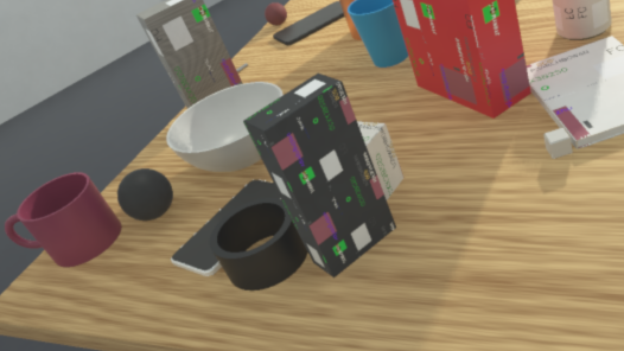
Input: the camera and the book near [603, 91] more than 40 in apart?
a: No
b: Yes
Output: a
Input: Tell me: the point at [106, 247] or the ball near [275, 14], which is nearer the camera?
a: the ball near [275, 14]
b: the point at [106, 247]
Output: b
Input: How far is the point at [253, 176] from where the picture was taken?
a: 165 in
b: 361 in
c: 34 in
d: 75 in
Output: c
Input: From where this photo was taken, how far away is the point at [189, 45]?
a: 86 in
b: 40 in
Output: b
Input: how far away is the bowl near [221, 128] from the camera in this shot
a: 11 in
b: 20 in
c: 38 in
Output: c
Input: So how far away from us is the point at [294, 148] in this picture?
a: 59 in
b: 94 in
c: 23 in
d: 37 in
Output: c
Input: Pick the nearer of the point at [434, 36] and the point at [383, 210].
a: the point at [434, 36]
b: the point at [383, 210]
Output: b
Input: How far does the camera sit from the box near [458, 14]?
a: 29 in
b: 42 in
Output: a
